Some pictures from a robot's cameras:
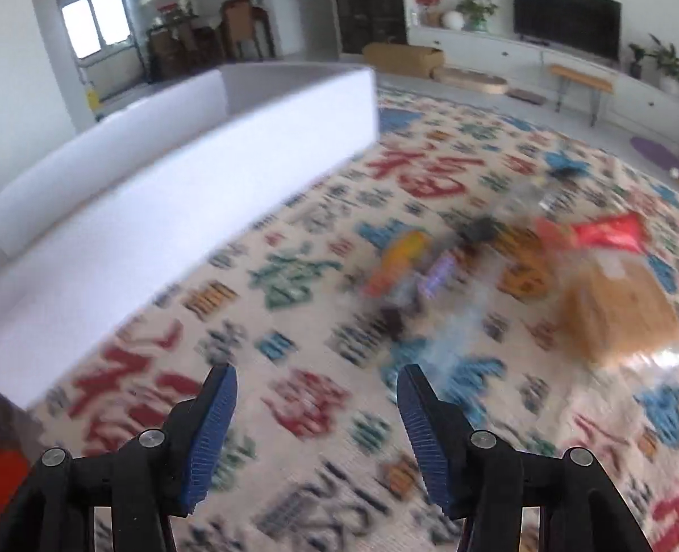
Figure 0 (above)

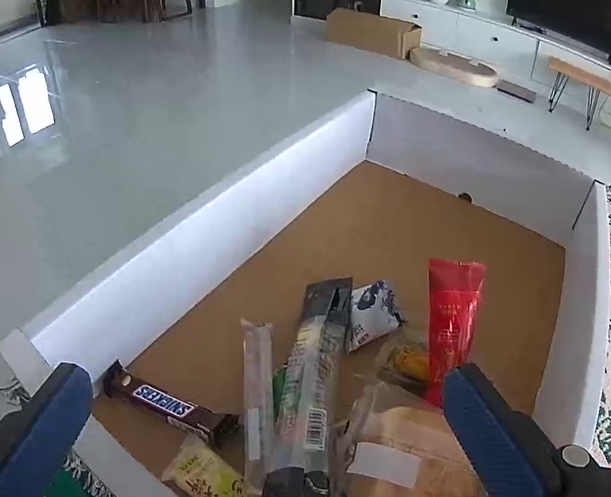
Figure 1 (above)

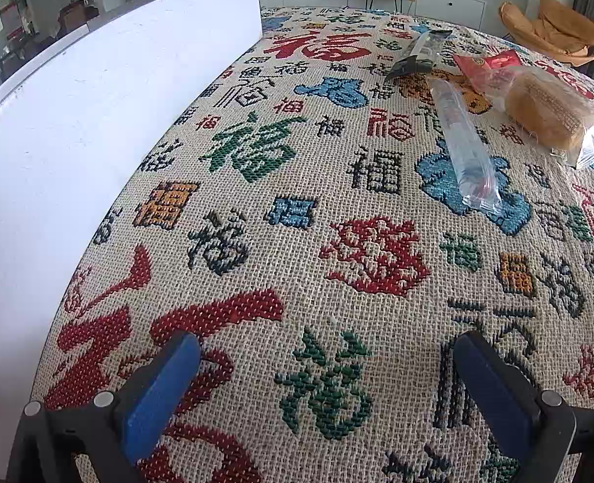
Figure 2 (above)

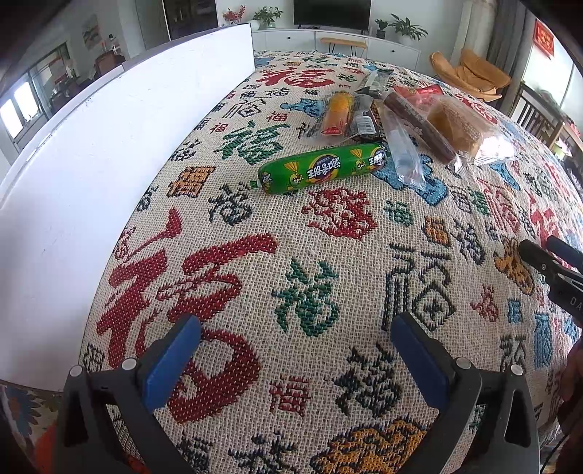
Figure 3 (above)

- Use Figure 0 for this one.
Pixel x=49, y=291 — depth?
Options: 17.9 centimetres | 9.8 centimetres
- 17.9 centimetres
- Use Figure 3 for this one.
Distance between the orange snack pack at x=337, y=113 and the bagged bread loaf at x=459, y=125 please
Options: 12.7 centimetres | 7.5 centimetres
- 12.7 centimetres
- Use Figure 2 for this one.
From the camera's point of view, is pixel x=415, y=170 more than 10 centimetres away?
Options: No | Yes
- Yes
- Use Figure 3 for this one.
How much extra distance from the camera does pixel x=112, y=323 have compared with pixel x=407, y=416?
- 2.2 centimetres
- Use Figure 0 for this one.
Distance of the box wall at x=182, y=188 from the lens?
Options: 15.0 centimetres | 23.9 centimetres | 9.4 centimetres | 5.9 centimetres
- 23.9 centimetres
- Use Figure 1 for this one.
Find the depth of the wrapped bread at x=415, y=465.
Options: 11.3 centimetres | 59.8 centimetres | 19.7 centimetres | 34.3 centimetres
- 19.7 centimetres
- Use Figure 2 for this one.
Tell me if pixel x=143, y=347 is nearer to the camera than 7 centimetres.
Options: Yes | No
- No
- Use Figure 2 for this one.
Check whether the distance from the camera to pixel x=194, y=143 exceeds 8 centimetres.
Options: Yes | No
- Yes
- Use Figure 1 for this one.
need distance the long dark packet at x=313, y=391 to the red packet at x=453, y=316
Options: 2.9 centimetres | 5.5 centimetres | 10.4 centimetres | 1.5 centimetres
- 10.4 centimetres
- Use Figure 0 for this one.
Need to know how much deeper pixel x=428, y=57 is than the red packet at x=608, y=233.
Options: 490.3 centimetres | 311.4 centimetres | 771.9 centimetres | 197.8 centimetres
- 197.8 centimetres
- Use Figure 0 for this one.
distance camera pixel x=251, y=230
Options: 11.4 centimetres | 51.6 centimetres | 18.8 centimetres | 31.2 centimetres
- 31.2 centimetres
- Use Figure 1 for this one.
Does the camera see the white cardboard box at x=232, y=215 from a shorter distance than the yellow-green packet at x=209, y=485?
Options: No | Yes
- No
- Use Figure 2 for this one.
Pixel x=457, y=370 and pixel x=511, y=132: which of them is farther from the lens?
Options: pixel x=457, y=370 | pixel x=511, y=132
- pixel x=511, y=132
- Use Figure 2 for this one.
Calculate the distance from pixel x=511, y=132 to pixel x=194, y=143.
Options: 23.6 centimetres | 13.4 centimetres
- 23.6 centimetres
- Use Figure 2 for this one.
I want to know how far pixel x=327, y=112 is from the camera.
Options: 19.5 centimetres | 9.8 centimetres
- 19.5 centimetres
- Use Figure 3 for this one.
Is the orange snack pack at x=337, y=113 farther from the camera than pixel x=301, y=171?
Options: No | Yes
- Yes
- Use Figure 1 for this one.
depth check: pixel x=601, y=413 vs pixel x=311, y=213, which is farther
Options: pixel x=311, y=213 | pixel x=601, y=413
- pixel x=311, y=213
